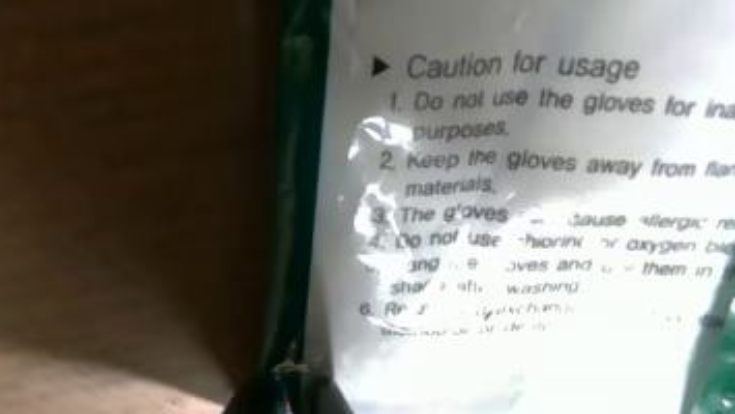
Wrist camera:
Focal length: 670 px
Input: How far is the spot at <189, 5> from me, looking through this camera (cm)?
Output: 6.7 centimeters
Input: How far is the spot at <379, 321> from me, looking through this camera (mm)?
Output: 90 millimeters
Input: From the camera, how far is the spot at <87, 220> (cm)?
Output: 7.6 centimeters
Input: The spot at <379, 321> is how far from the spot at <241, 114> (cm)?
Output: 3.4 centimeters
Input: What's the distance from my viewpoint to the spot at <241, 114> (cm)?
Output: 7.5 centimeters
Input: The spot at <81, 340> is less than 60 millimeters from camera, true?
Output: no
